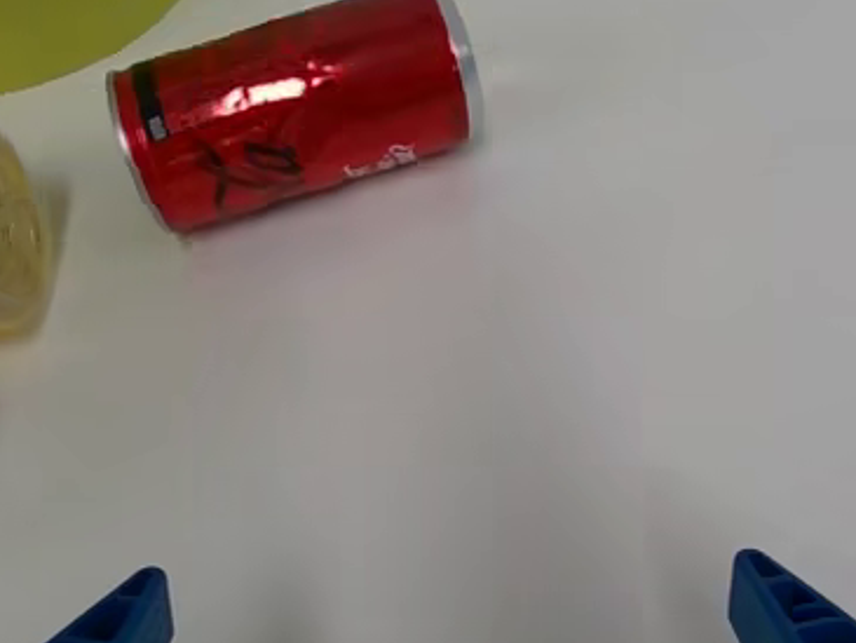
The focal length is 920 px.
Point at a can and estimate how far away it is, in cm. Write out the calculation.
Pixel: (402, 73)
Edge pixels: (127, 158), (470, 52)
Span in pixels = √((470 - 127)² + (158 - 52)²) = 359 px
True span ≈ 10.3 cm
Distance from the camera = focal length · true span / span in pixels = 920 · 10.3 / 359 = 26.4 cm
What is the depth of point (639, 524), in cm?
22.4
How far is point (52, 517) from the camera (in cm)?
24.6
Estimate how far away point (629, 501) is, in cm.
22.7
